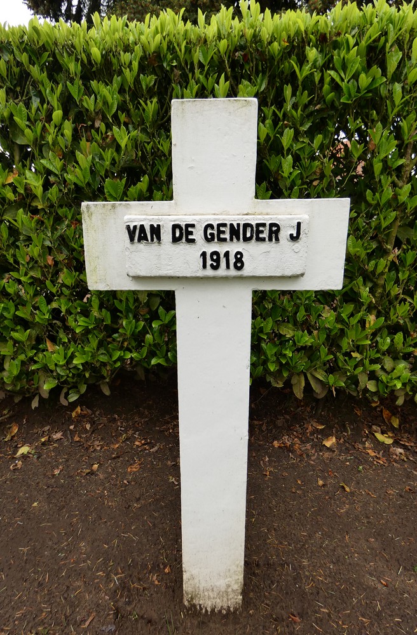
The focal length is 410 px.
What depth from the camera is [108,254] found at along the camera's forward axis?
1.58 meters

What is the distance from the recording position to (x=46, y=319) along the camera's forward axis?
2906mm

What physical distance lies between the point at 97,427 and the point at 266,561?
1599 millimetres

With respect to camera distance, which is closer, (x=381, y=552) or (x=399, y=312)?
(x=381, y=552)

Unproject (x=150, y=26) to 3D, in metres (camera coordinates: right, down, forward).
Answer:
(-0.36, -1.81, 2.57)

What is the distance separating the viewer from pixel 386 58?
2.48 meters

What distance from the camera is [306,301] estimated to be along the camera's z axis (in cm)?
283

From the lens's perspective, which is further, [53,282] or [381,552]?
[53,282]

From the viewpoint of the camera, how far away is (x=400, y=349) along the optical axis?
9.57 feet

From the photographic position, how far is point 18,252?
280cm

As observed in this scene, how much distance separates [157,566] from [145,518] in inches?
13.6

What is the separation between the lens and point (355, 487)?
9.02 ft

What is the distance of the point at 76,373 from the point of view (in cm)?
304

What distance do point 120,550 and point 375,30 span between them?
3.33 metres

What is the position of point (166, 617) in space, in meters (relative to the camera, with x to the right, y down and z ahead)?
(-0.20, 1.42, 1.95)

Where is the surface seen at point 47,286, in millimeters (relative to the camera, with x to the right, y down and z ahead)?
(-1132, -217, 2898)

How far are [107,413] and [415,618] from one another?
2.33 meters

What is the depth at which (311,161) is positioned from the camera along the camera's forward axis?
263 cm

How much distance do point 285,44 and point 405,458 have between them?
9.40ft

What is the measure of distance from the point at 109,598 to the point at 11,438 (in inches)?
62.1

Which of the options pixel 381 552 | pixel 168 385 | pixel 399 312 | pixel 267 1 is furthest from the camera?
pixel 267 1

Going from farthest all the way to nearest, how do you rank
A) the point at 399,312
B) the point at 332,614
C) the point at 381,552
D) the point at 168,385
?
the point at 168,385 → the point at 399,312 → the point at 381,552 → the point at 332,614
